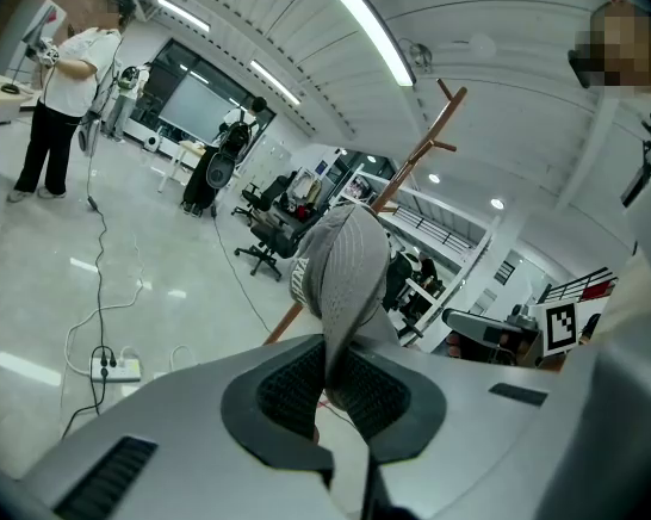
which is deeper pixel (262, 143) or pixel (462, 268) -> Pixel (262, 143)
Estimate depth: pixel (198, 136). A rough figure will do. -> 3.4m
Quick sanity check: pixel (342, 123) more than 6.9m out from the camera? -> No
